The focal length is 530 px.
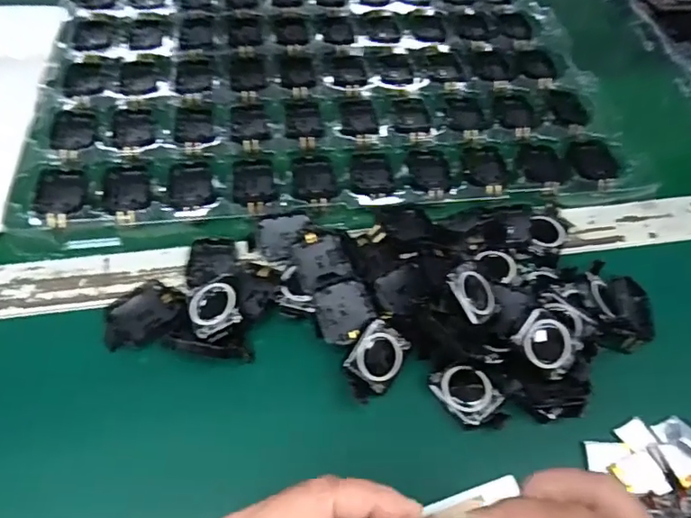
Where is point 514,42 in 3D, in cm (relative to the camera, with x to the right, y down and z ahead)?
(17.2, -22.0, 53.4)

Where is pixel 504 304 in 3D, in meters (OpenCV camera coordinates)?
(0.100, 0.029, 0.331)

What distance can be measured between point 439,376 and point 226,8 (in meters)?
0.42

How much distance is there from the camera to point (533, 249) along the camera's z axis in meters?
0.38

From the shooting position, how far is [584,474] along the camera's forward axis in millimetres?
208

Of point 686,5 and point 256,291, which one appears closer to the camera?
point 256,291

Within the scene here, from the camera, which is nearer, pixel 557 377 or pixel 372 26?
pixel 557 377

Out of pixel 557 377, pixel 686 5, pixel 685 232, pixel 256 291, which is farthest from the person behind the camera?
pixel 686 5

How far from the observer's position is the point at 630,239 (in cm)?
40.5

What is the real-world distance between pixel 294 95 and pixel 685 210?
336 millimetres

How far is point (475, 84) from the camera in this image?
0.49m

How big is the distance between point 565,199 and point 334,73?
9.01 inches

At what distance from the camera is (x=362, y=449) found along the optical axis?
1.058 ft

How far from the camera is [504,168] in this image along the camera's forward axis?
1.397ft

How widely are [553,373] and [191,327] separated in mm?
219

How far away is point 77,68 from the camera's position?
1.490 feet

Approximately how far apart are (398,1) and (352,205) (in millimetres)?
289

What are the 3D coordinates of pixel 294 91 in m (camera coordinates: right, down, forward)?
(-0.045, -0.147, 0.459)

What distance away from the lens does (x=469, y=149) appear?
0.44m

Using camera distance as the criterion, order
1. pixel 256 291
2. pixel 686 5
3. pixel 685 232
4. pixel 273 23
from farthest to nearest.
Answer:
1. pixel 686 5
2. pixel 273 23
3. pixel 685 232
4. pixel 256 291

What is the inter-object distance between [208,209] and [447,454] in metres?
0.23

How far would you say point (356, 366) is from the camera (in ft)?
1.00
